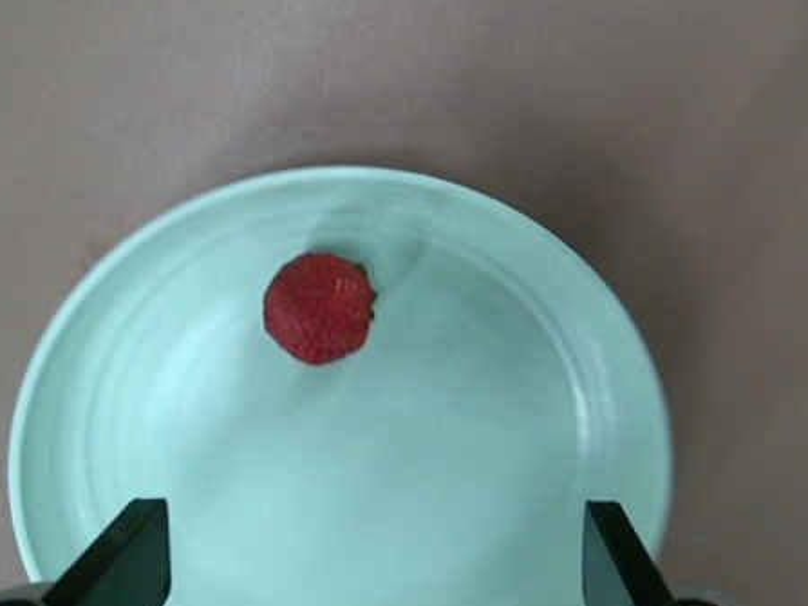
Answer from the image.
Shift needed to aim at the red strawberry at pixel (319, 297), excluding any forward motion? Answer in a sentence. Go 2.0 centimeters to the left and 4.5 centimeters up.
How much does the wrist need to advance for the fingertips to be even with the mint-green plate at pixel (375, 505)? Tell me briefly. 6.8 centimeters along the approach axis.
Measured only along the gripper's pointing direction, how far away from the fingertips is the red strawberry at pixel (319, 297)? Tell me briefly. 4.1 centimeters.
How far to the left or right of where the gripper is pointing is the mint-green plate at pixel (375, 505)? Tell me briefly. 0.6 centimeters to the left, approximately.
